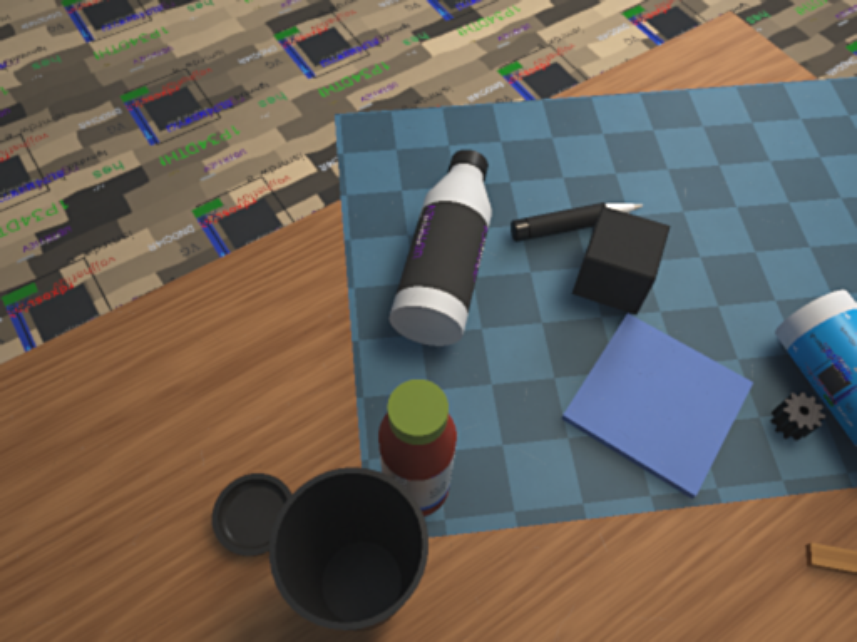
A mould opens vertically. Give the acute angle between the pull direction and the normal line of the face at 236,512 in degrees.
1
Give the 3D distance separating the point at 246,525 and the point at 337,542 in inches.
2.4
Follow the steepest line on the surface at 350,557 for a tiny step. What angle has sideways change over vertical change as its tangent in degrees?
89
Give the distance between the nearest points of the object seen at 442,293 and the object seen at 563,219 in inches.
0.7
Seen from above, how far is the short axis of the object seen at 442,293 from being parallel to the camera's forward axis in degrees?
77
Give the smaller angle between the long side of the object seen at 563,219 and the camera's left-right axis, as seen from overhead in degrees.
14
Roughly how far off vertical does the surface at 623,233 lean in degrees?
90
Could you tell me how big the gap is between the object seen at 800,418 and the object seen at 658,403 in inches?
0.8
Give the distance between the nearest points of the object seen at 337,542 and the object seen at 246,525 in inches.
1.0
